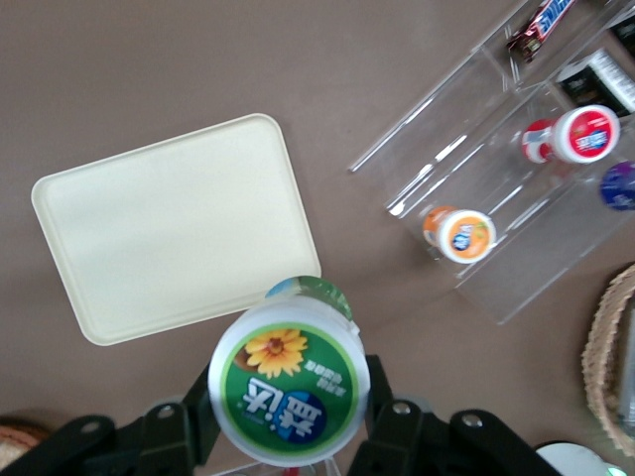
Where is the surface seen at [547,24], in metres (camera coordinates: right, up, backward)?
(0.277, 0.264, -0.466)

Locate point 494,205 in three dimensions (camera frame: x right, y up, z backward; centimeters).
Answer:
(24.6, 4.7, -54.3)

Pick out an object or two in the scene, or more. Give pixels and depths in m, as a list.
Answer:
- gum (290, 381): 0.122 m

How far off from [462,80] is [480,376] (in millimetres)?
436

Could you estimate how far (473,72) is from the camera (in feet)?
1.696

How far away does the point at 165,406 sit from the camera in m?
0.107

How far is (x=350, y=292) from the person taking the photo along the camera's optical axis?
22.41 inches

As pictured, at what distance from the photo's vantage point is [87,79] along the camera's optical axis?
1.748 feet

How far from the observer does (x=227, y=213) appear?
55.5cm

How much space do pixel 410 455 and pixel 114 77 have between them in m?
0.611

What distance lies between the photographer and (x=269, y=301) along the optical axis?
135 mm

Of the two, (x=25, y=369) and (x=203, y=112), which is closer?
(x=203, y=112)

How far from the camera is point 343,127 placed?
534 mm

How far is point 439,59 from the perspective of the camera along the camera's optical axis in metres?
0.516

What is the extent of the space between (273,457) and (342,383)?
0.112 feet

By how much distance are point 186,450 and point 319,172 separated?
0.480 m

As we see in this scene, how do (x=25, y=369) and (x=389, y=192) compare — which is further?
(x=25, y=369)

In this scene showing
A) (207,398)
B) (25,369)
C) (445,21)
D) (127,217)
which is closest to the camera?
(207,398)
